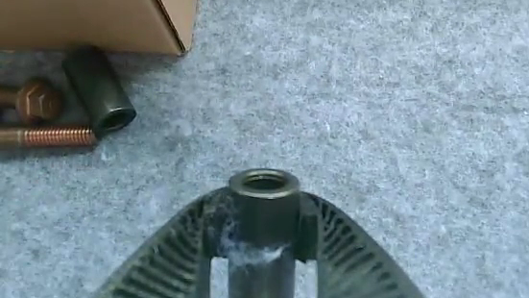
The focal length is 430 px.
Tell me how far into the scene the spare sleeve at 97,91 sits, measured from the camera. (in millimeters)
179 mm or so.
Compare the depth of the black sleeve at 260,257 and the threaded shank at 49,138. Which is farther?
The threaded shank.
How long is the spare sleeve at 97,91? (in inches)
Approximately 1.5 in.
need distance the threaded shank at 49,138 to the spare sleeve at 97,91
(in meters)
That's roughly 0.029 m.
